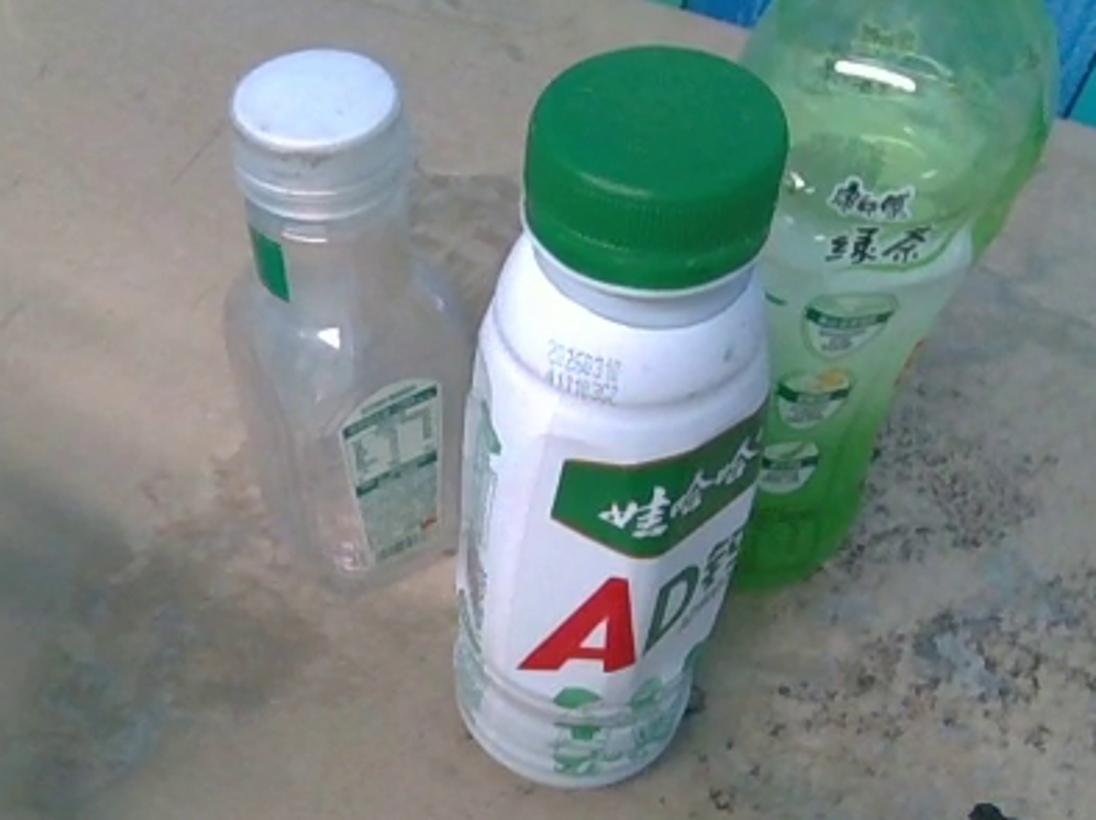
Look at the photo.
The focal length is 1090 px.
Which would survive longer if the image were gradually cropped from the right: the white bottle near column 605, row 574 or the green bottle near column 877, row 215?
The white bottle
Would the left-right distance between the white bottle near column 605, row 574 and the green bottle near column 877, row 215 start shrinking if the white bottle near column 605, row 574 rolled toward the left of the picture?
No
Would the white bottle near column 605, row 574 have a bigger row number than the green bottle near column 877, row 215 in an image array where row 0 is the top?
Yes
